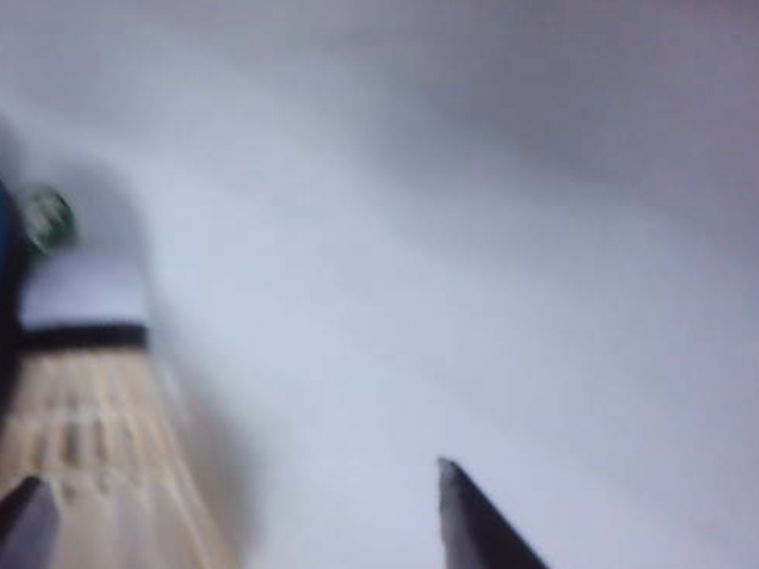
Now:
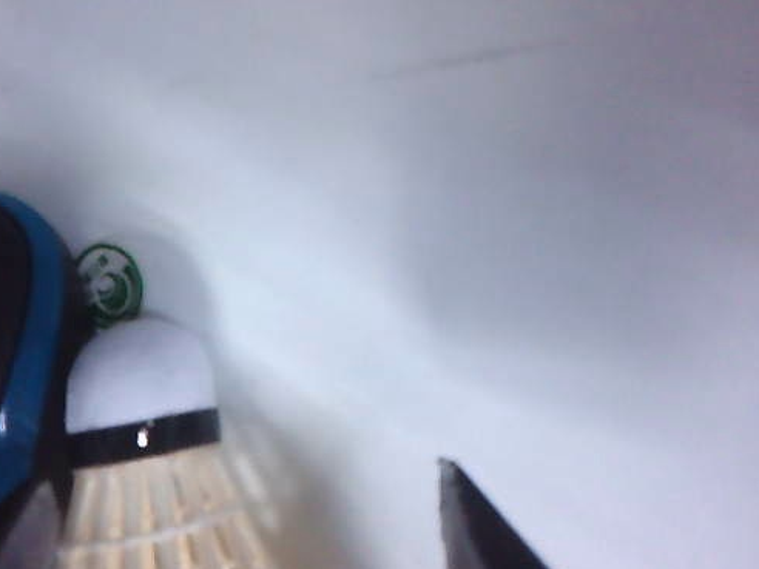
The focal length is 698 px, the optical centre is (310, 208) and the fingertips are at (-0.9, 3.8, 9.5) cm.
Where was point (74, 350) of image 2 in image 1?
[22, 265]
